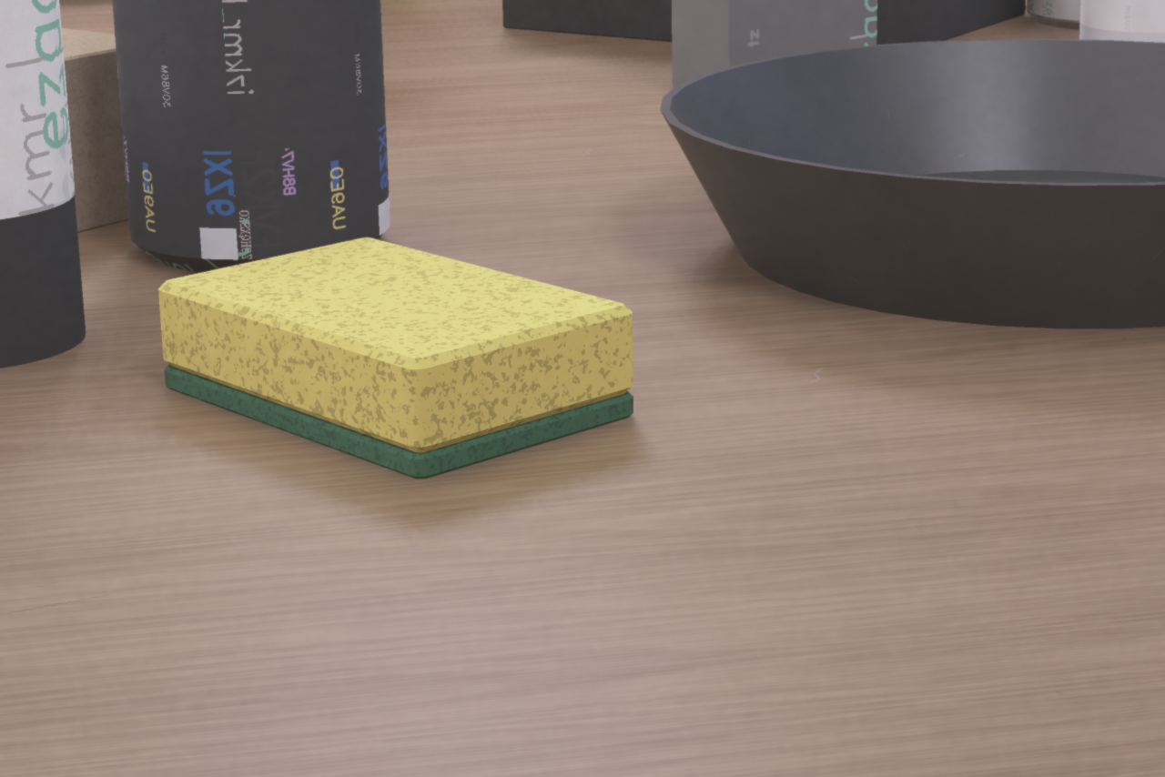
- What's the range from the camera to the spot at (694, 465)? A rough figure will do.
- 22 inches
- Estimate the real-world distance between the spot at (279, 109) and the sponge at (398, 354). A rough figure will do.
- 8 inches
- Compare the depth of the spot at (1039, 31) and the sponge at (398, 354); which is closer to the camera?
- The sponge at (398, 354)
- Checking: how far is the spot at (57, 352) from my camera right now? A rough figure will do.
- 26 inches
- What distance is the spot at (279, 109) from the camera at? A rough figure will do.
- 29 inches
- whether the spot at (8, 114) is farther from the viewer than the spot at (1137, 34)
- No
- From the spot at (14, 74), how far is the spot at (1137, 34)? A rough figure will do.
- 23 inches
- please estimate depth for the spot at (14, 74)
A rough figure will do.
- 25 inches
